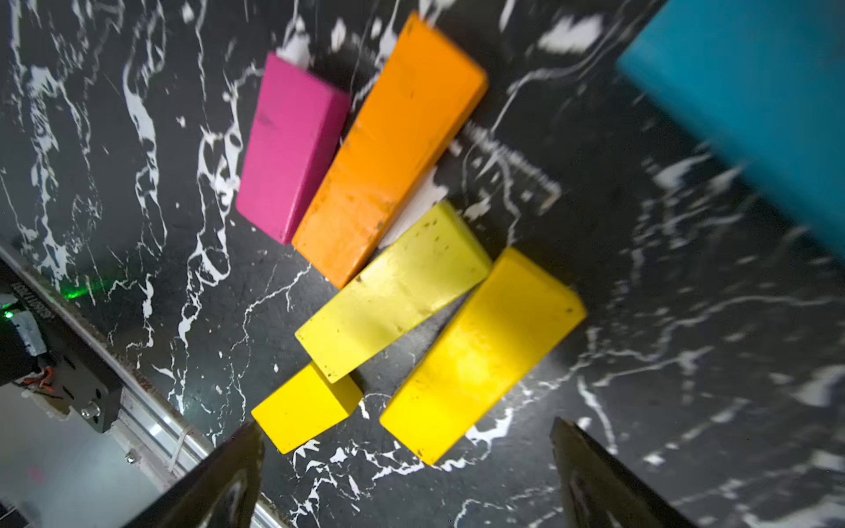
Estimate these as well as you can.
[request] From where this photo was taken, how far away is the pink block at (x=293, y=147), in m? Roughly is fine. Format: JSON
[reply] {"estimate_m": 0.11}
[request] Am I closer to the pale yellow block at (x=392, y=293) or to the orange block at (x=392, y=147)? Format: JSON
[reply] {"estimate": "pale yellow block"}
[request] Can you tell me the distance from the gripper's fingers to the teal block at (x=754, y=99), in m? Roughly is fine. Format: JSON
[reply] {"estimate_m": 0.12}
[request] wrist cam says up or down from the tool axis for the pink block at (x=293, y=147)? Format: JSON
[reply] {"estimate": "up"}
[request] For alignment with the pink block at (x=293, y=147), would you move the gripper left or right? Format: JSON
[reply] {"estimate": "left"}
